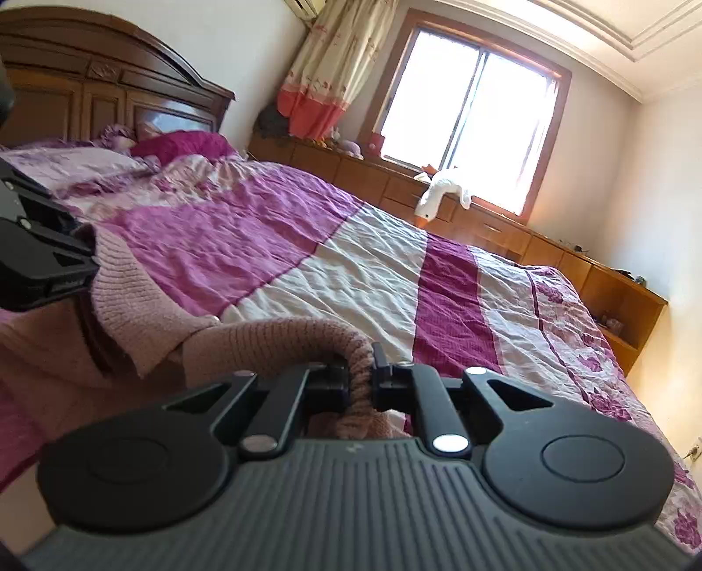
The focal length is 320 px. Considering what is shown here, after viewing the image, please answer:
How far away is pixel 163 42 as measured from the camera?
1.16 meters

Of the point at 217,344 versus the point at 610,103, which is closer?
the point at 217,344

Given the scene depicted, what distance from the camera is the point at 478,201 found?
2.65 metres

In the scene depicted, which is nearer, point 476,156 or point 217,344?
point 217,344

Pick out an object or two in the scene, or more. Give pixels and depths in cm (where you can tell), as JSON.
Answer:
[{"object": "pink knit sweater", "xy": [271, 343], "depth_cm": 13.0}, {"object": "window cabinets", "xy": [482, 224]}, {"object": "headboard", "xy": [109, 84], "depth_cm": 95.7}]

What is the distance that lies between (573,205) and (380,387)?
3.06m

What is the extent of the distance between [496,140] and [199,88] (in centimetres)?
237.2

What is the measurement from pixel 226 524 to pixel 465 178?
8.699 feet

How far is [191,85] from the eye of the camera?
1.51m

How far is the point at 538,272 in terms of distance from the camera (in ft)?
3.78

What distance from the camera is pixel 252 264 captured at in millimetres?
647

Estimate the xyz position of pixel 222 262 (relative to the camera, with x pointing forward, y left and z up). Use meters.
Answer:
(0.606, 0.262, 0.014)

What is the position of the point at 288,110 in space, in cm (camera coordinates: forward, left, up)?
(237.4, 53.8, 127.0)

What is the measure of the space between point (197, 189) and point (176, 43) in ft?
3.49

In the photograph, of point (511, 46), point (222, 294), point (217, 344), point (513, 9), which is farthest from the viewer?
point (511, 46)

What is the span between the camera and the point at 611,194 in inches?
88.62

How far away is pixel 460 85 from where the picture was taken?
2500mm

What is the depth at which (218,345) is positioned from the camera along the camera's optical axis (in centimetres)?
13.4
